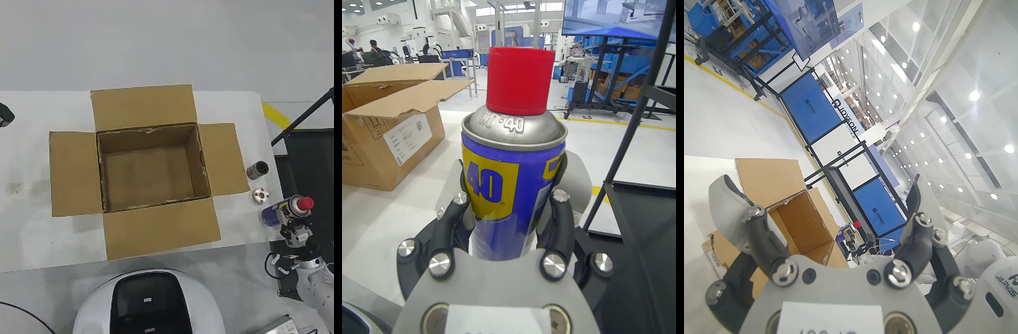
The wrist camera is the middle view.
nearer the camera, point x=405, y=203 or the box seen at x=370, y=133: box seen at x=370, y=133
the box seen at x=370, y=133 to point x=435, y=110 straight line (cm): 18.8
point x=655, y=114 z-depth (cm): 242.5
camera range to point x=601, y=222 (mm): 868
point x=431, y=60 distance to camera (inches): 124.0
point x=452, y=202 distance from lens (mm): 88
